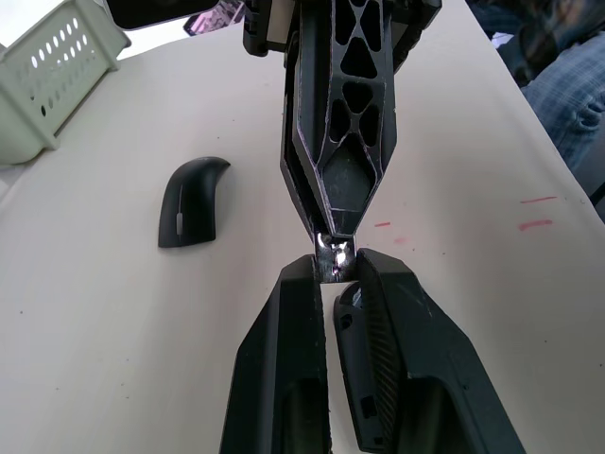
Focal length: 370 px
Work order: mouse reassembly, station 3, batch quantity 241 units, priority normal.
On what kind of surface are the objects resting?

A white tabletop with red marks

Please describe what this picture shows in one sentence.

Two black grippers meet at a small shiny metal piece above a white surface, on which lie a curved black cover and a dark elongated device, with a pale basket and a person's denim-clad leg near the edges.

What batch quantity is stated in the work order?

241 units

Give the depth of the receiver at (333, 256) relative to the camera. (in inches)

3.8 inches.

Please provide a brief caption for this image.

Grippers meeting at a small metallic part

